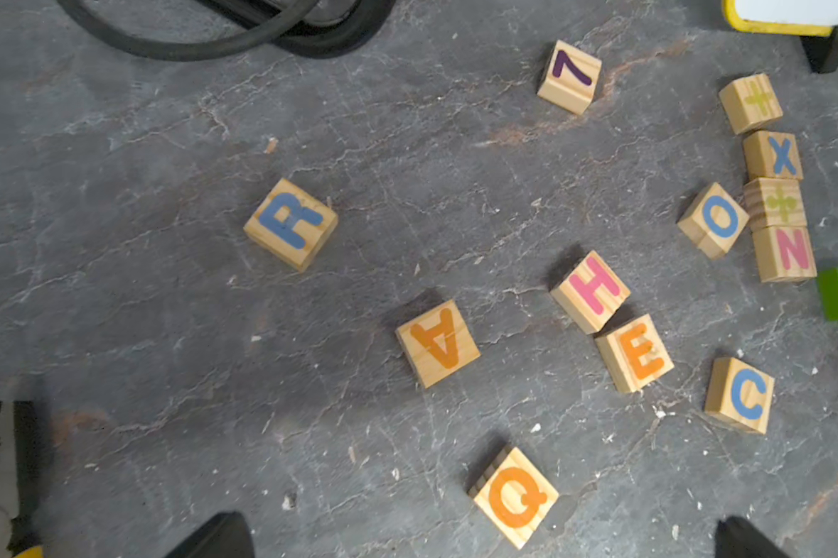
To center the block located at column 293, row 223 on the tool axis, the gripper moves 83 millimeters to the left and 10 millimeters up.
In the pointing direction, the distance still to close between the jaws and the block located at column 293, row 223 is 142 millimeters.
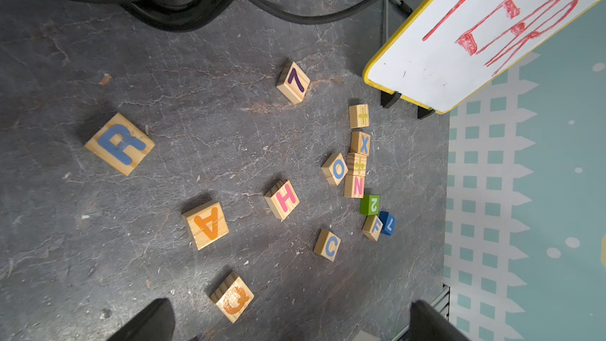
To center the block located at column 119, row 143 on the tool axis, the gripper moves 115 millimeters to the left and 32 millimeters up.
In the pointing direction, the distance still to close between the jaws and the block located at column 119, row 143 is 95 millimeters.
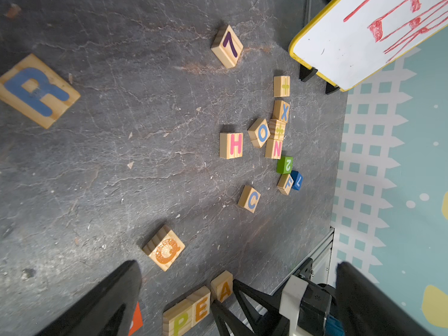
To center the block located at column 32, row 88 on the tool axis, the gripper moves 120 millimeters to the left and 70 millimeters up.
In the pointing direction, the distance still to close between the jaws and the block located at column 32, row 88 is 61 millimeters.
